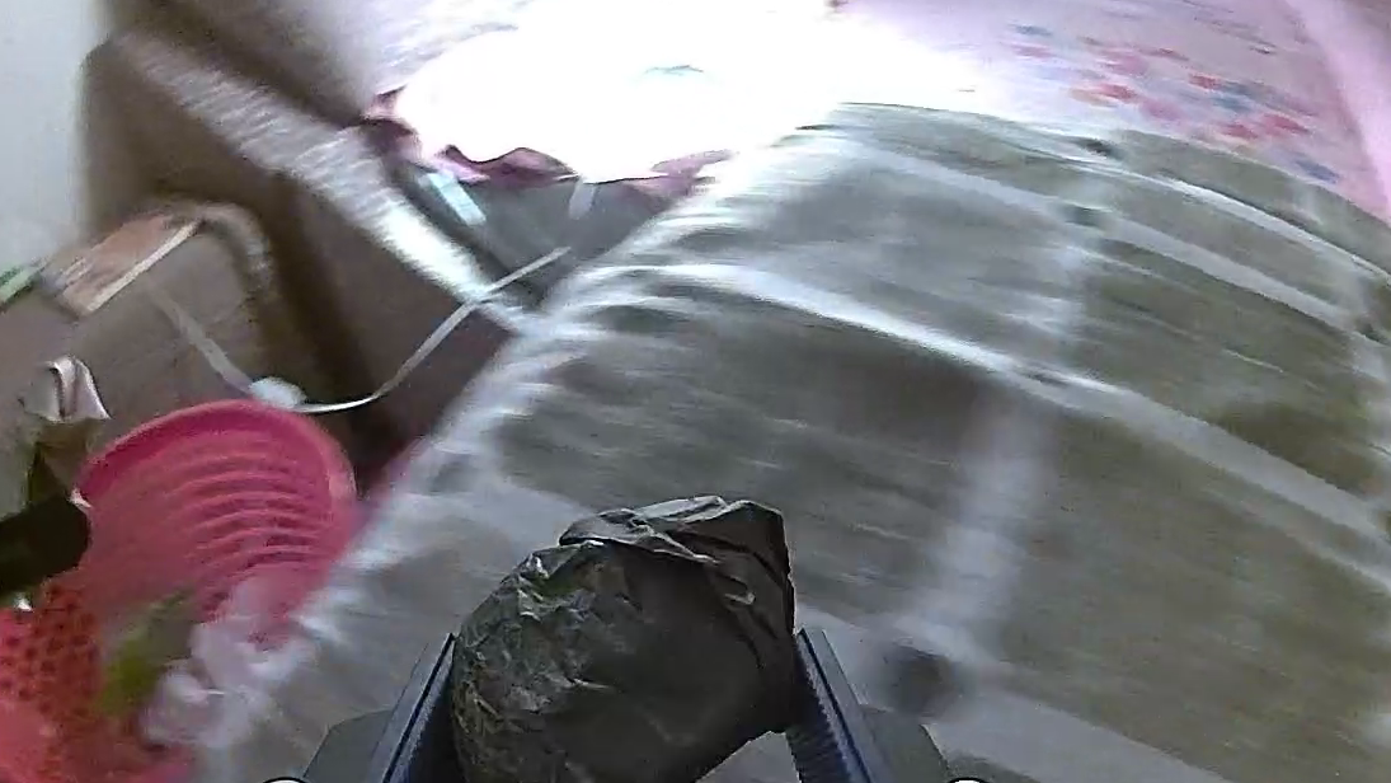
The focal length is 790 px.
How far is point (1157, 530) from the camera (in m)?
0.156
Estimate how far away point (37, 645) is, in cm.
29.2
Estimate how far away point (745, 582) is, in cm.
9.8
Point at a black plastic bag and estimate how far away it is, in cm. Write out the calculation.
Pixel: (630, 656)
Edges: (449, 710), (755, 735)
Size in the image = √((755 - 449)² + (735 - 710)²) = 307 px
Real size ≈ 3.8 cm
Depth = focal length · real size / size in the image = 790 · 3.8 / 307 = 9.8 cm
